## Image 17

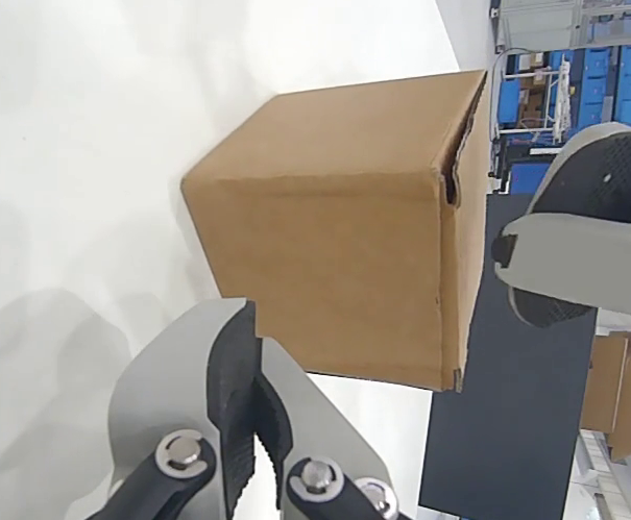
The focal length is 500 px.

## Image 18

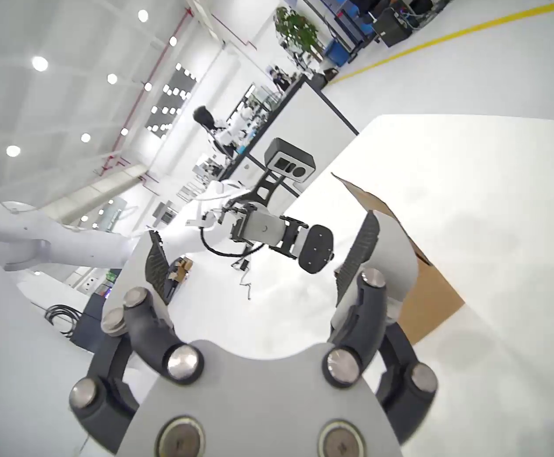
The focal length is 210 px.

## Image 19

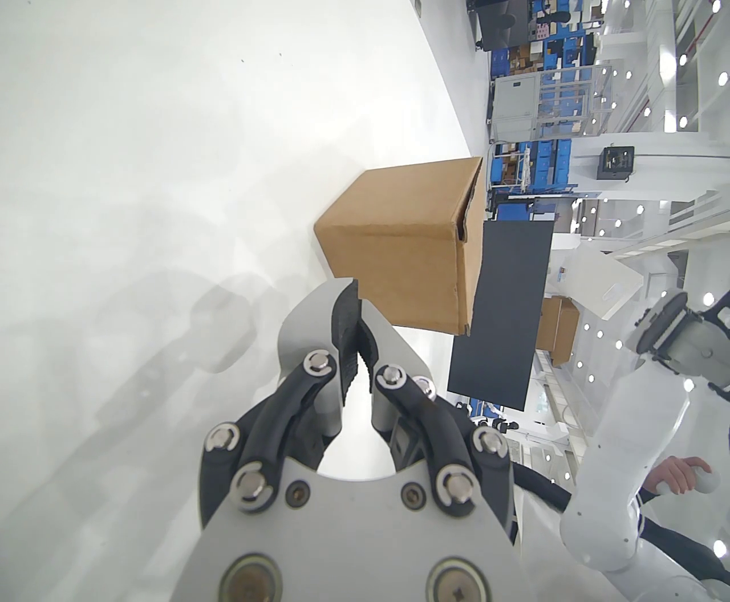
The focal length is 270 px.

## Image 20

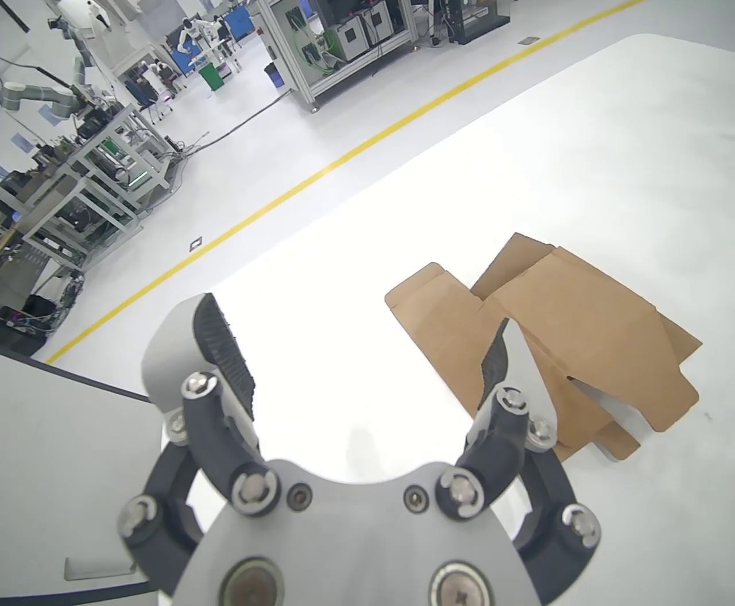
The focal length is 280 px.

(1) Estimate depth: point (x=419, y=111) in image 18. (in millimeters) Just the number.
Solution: 1492
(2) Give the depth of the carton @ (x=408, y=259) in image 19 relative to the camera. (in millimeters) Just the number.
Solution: 147
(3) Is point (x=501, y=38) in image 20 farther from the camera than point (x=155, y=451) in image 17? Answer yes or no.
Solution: yes
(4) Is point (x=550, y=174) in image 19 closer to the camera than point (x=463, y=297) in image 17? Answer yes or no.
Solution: no
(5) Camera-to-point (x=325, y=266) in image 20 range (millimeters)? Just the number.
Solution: 403
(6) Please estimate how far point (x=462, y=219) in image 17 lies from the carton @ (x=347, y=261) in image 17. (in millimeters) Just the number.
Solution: 35
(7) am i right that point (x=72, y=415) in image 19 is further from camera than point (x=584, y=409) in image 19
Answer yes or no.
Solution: no
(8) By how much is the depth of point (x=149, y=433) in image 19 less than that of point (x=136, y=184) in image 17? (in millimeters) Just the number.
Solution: 52
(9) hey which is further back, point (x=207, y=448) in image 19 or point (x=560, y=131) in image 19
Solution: point (x=560, y=131) in image 19
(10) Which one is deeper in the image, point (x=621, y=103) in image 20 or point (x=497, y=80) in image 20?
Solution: point (x=497, y=80) in image 20
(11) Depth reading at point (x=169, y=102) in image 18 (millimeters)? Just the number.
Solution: 5397
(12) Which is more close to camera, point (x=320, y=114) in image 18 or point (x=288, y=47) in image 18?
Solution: point (x=320, y=114) in image 18
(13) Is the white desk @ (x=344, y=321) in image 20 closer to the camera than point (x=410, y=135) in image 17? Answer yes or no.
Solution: no
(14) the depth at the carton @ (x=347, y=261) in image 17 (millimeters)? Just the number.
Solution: 155
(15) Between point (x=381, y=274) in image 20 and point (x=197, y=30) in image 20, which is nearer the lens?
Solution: point (x=381, y=274) in image 20
